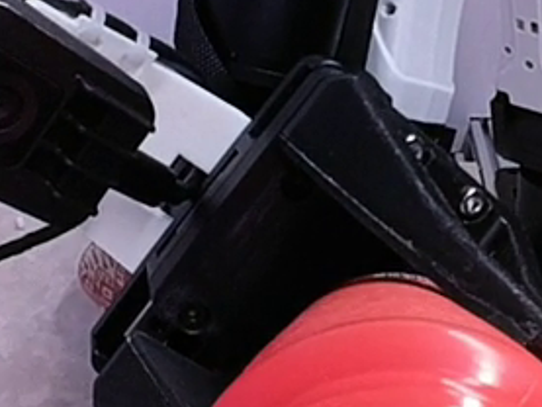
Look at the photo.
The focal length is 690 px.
distance the surface at (182, 276) to the surface at (20, 265)	48.9 centimetres
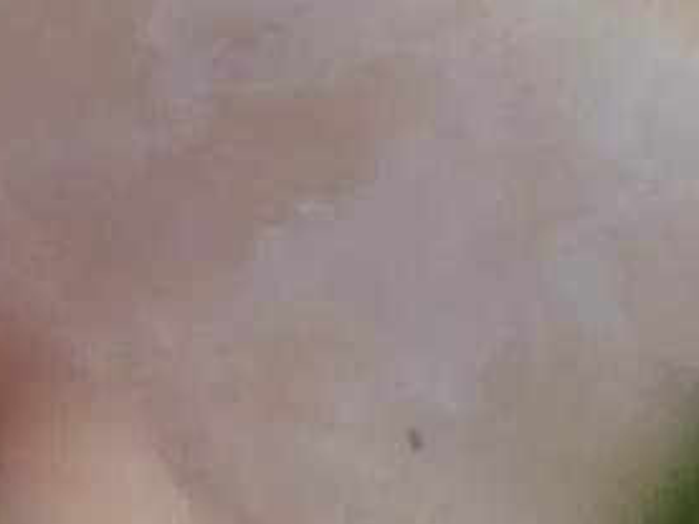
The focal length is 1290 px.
distance the surface at (282, 454) to the surface at (31, 330)	2.7 centimetres
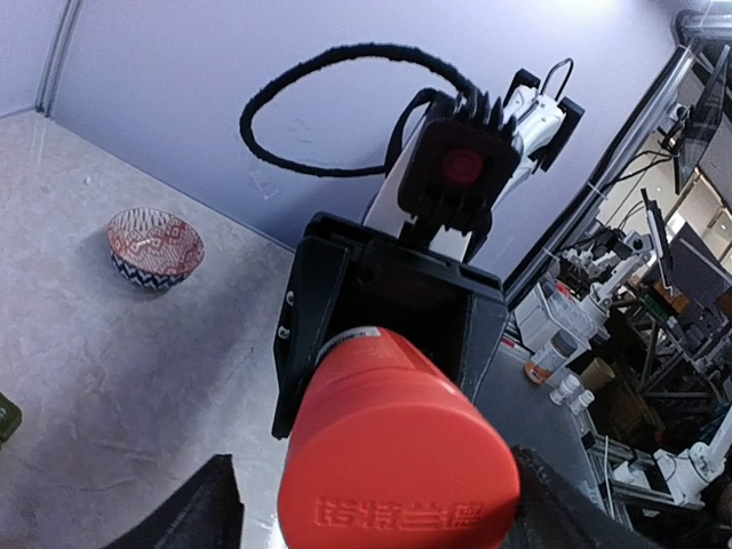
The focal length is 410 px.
distance the surface at (28, 285) to the surface at (55, 316)	5.4 centimetres
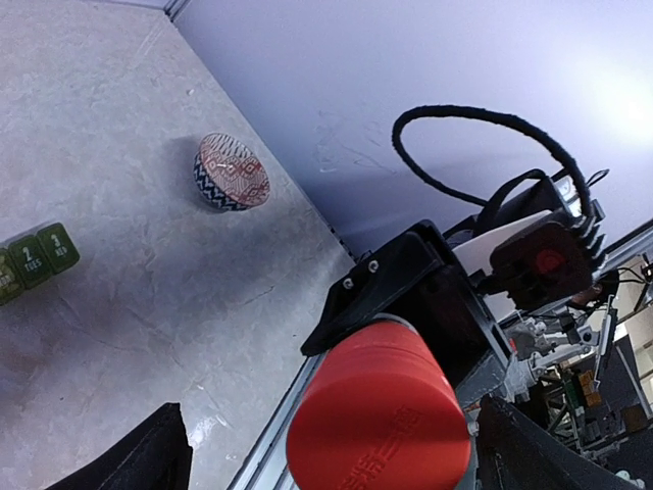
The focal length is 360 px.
distance the surface at (550, 62) to the surface at (294, 300)	61.1 centimetres
